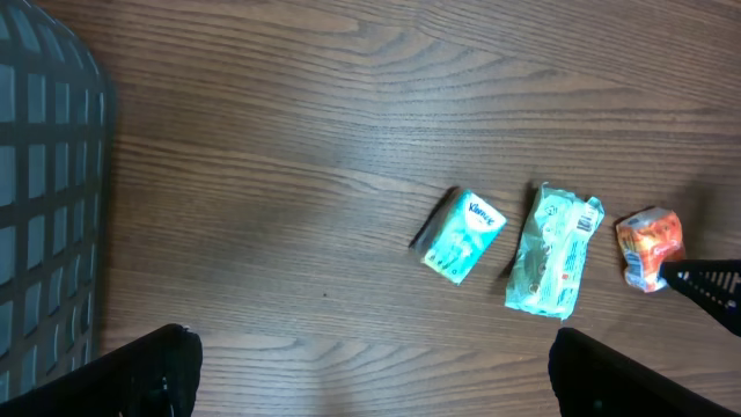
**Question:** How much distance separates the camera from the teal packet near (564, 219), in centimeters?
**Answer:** 34.2 centimeters

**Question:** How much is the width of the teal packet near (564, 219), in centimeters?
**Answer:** 6.1 centimeters

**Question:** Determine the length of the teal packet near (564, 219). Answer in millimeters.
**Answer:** 115 millimeters

